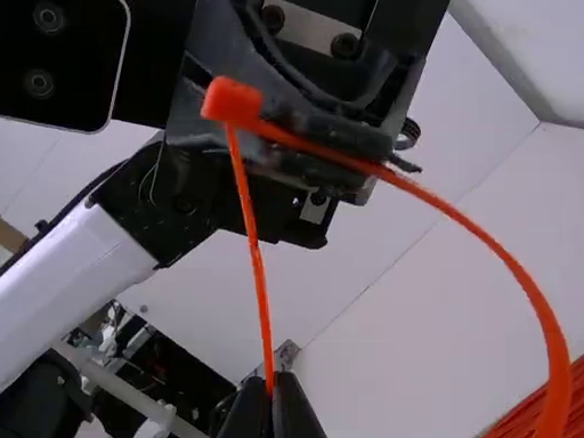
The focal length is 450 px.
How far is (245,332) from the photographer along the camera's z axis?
2.921ft

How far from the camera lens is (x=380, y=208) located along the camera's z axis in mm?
836

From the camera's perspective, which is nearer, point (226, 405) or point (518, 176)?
point (518, 176)

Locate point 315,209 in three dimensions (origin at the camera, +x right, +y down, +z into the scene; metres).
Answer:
(0.008, -0.003, 0.162)

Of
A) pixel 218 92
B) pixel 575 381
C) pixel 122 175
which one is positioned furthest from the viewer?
pixel 575 381

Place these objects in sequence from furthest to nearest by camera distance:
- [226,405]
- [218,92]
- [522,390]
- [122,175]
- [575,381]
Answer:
[226,405], [522,390], [575,381], [122,175], [218,92]

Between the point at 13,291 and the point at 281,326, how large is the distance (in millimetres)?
667

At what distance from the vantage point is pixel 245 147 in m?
0.079

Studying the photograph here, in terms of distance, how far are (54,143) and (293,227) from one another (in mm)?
703

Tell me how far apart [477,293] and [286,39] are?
0.618 m

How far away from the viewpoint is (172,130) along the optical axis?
128mm

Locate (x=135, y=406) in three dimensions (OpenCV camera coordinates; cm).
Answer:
(-42.3, 50.6, 116.3)

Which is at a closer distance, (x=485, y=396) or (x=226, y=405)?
(x=485, y=396)

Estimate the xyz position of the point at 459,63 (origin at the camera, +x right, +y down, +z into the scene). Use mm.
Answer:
(281, -263, 777)

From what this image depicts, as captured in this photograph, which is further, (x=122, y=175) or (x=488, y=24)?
(x=488, y=24)

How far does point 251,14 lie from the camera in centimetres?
10.6

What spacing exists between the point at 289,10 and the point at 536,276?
1.932ft

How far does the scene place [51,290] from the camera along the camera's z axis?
0.260 metres

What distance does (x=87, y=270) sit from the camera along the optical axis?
9.95 inches

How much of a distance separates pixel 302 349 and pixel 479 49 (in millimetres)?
635

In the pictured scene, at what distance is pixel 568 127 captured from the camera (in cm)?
78.7

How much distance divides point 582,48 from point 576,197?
0.646ft

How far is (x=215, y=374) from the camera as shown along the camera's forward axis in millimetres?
1927
